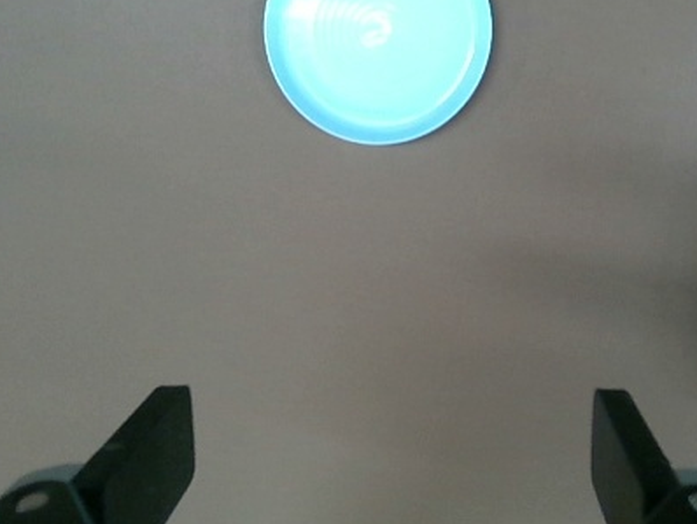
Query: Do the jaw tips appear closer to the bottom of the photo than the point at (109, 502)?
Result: no
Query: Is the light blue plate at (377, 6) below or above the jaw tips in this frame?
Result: above
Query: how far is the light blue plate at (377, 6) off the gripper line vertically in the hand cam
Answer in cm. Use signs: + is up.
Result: 16.1
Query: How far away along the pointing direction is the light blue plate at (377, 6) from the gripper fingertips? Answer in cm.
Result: 40.5
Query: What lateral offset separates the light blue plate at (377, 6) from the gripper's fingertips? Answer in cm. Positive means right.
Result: -3.7
